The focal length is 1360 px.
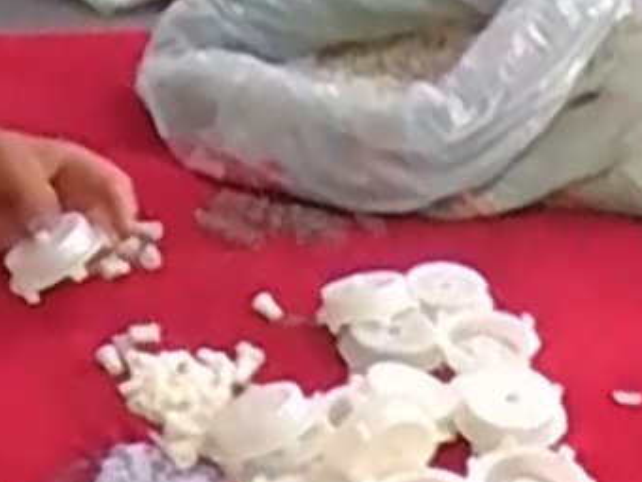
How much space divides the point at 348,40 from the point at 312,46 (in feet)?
0.095

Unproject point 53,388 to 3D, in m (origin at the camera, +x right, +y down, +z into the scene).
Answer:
(-0.143, 0.079, 0.737)

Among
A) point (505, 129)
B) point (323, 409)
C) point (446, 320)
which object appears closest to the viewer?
point (323, 409)

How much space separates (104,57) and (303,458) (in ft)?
1.739

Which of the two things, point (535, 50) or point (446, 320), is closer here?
point (446, 320)

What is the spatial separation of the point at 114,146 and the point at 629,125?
1.196ft

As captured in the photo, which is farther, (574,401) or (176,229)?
(176,229)

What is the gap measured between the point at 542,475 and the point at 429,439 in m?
0.064

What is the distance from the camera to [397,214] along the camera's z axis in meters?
0.892

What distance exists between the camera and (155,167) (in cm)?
99.4

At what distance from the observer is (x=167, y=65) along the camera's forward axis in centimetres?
100.5

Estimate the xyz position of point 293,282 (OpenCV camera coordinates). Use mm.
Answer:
(-16, 25, 827)

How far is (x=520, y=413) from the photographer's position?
68.8 centimetres

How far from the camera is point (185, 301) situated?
2.669 ft

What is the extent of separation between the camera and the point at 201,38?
41.09 inches

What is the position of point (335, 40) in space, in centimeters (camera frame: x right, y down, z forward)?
(1.2, -15.6, 107.5)

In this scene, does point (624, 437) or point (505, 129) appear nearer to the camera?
point (624, 437)

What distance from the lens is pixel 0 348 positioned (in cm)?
76.3

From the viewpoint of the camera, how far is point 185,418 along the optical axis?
69.6 centimetres

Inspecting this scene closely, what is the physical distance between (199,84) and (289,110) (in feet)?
0.284

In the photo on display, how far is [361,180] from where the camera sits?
88.3 cm

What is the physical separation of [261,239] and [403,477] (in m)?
0.268

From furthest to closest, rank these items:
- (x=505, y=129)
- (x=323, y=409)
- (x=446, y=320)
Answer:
(x=505, y=129) > (x=446, y=320) > (x=323, y=409)
